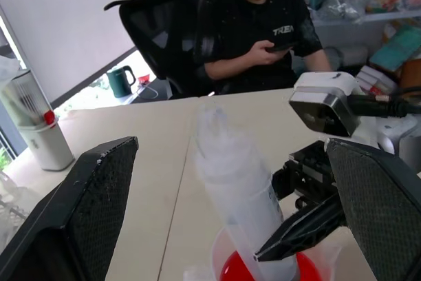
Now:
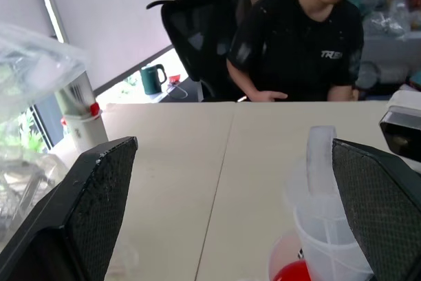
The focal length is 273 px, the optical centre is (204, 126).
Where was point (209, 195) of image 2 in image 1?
[172, 193]
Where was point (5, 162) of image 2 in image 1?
out of view
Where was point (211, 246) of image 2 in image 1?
[174, 243]
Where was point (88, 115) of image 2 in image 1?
[43, 124]
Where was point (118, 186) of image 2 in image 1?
on the gripper
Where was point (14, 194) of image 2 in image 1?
out of view
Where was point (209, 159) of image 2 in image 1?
[172, 156]
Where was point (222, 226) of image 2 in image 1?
[185, 222]
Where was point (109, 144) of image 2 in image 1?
on the gripper
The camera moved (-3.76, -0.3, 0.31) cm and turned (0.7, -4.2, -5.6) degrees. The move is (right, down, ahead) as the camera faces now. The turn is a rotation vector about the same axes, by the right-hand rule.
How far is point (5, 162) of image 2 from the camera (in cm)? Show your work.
Match in image 1: out of view, so can't triangulate
Depth ≈ 25.7 cm
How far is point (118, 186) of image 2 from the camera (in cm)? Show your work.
Match in image 1: it moves with the camera, so can't triangulate
Depth ≈ 8.1 cm
